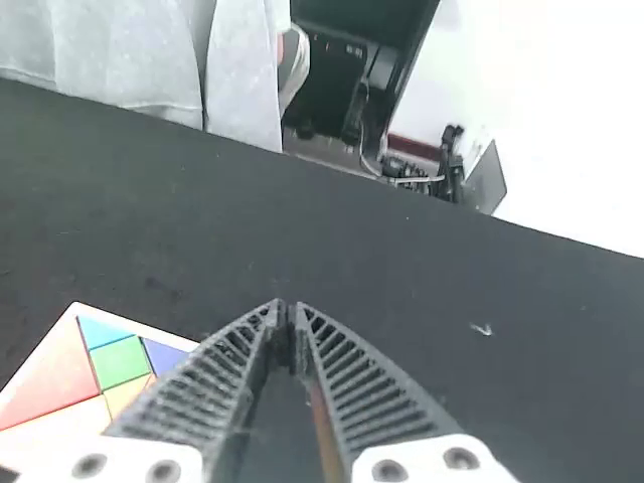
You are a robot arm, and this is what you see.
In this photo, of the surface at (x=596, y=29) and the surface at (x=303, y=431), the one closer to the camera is the surface at (x=303, y=431).
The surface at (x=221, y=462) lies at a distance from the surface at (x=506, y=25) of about 1678 mm.
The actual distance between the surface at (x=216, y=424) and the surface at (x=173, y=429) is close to 8 mm.
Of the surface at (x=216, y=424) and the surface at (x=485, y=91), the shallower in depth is the surface at (x=216, y=424).
